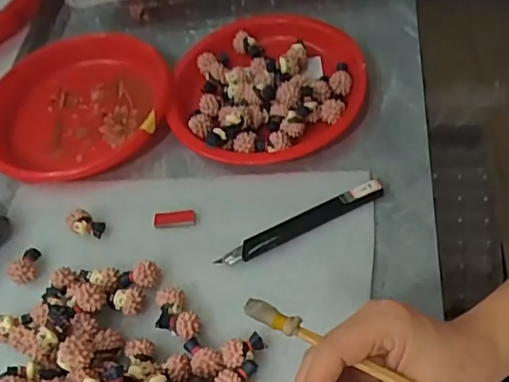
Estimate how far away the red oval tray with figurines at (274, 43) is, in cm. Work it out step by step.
Edge pixels: (171, 89), (368, 89)
Real size ≈ 17.7 cm
Size in the image = 368 − 171 = 197 px
Focal length ≈ 520 px
Distance = focal length × real size / size in the image = 520 × 17.7 / 197 = 46.7 cm
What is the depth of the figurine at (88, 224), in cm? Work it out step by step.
Edge pixels: (67, 215), (102, 236)
Real size ≈ 3.3 cm
Size in the image = √((102 − 67)² + (236 − 215)²) = 41 px
Distance = focal length × real size / size in the image = 520 × 3.3 / 41 = 41.9 cm
